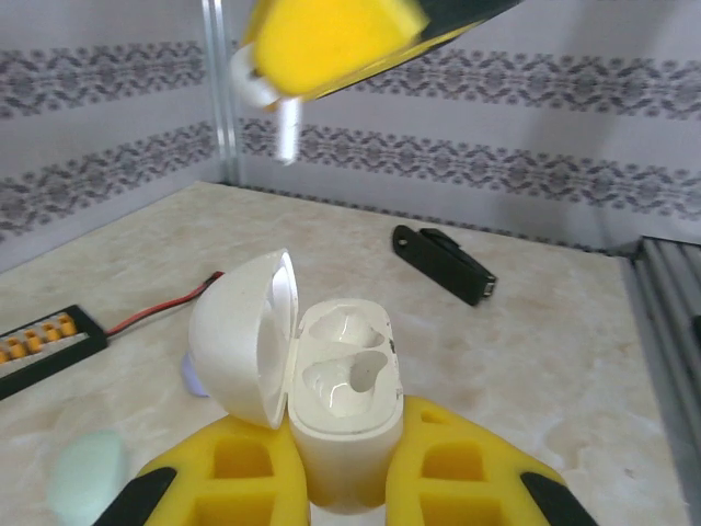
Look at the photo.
### From the viewpoint of this shot, is the point at x=584, y=37 under 35 centimetres away?
[1] Yes
[2] No
2

### the depth at the point at x=266, y=127?
[1] 54 centimetres
[2] 36 centimetres
[3] 81 centimetres
3

### Where along the depth axis is the point at x=582, y=403, counting from the camera?
[1] 78 centimetres
[2] 36 centimetres
2

